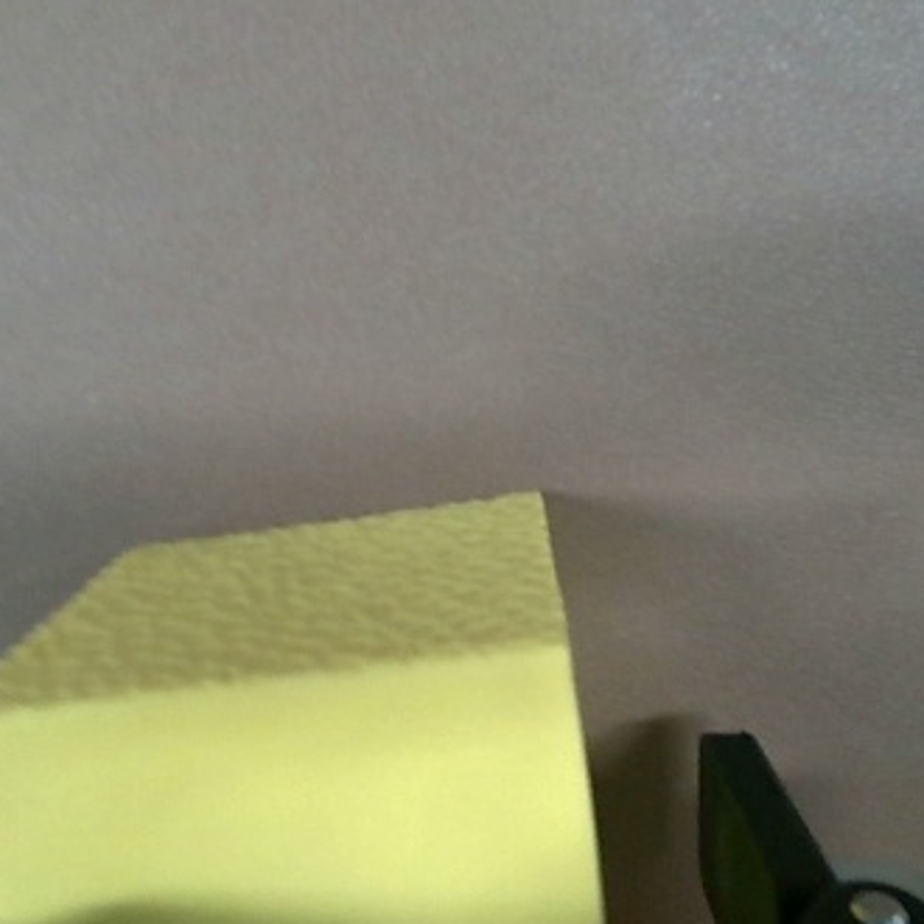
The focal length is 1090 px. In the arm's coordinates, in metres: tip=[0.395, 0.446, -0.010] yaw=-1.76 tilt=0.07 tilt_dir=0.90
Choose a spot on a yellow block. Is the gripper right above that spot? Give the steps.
Yellow block: at (284, 805)
Spot straight below the gripper: (385, 751)
Error right in the picture ~ -0.001 m
Error up in the picture ~ 0.025 m, after correcting for the viewing angle (in raw pixels, the point is below the landing spot)
Picture right, in the arm's axes = (cos(yaw), sin(yaw)) = (cos(-1.76), sin(-1.76)) = (-0.188, -0.982)
Picture up, in the arm's axes = (-sin(yaw), cos(yaw)) = (0.982, -0.188)
Move = error right * picture right + error up * picture up = -0.001 * (-0.188, -0.982) + 0.025 * (0.982, -0.188) = (0.025, -0.004) m
Goal = tip + move = (0.395, 0.446) + (0.025, -0.004) = (0.420, 0.442) m
Distance to move = sqrt(0.025**2 + (-0.004)**2) = 0.025 m
Lined up (within 0.02 m)? 0.025 >= 0.02, so no
